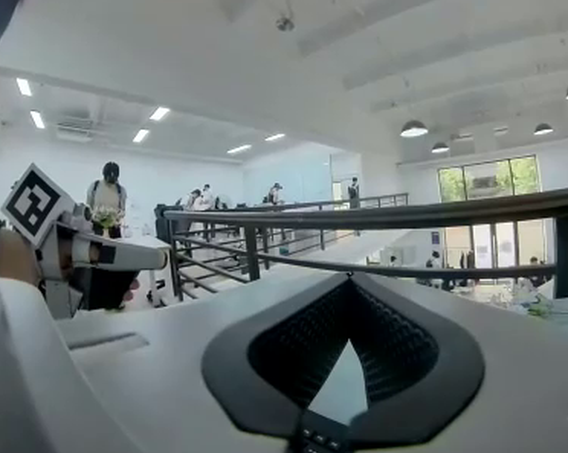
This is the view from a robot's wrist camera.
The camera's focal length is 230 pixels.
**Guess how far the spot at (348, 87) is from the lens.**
~3922mm.

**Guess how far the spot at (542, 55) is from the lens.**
~1607mm.

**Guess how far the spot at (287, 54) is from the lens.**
~3195mm.

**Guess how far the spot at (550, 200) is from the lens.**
~356mm.

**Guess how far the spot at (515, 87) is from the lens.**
~2583mm.

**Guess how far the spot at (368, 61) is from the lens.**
~3242mm.

